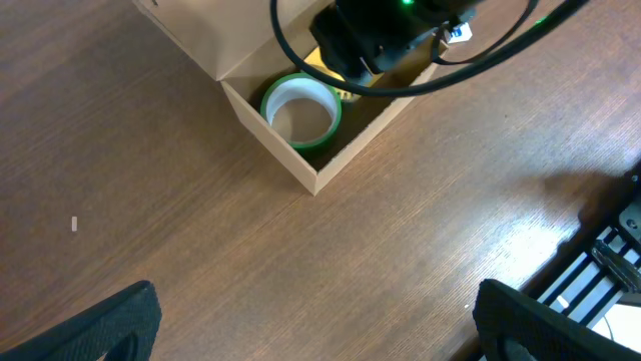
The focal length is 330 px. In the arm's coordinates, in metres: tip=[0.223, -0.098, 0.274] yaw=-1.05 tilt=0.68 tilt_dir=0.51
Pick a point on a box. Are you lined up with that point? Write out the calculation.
Box: at (218, 29)
Spot straight below the gripper: (316, 266)
Offset right in the image ≈ -0.105 m
Offset up in the image ≈ 0.237 m
Image right, in the arm's axes = (cos(yaw), sin(yaw)) = (cos(-1.05), sin(-1.05)) = (0.498, -0.867)
Image up, in the arm's axes = (-sin(yaw), cos(yaw)) = (0.867, 0.498)
Move = offset right · image right + offset up · image up = -0.105 · (0.498, -0.867) + 0.237 · (0.867, 0.498) = (0.153, 0.209) m
Goal = tip + move = (0.223, -0.098) + (0.153, 0.209) = (0.376, 0.111) m
Distance to move = √(0.153² + 0.209²) = 0.259 m
Lined up (within 0.02 m)? 0.259 ≥ 0.02, so no
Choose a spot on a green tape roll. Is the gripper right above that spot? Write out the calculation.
Green tape roll: at (296, 86)
Spot straight below the gripper: (316, 266)
Offset right in the image ≈ -0.028 m
Offset up in the image ≈ 0.207 m
Image right, in the arm's axes = (cos(yaw), sin(yaw)) = (cos(-1.05), sin(-1.05)) = (0.498, -0.867)
Image up, in the arm's axes = (-sin(yaw), cos(yaw)) = (0.867, 0.498)
Move = offset right · image right + offset up · image up = -0.028 · (0.498, -0.867) + 0.207 · (0.867, 0.498) = (0.166, 0.127) m
Goal = tip + move = (0.223, -0.098) + (0.166, 0.127) = (0.389, 0.029) m
Distance to move = √(0.166² + 0.127²) = 0.209 m
Lined up (within 0.02 m)? 0.209 ≥ 0.02, so no
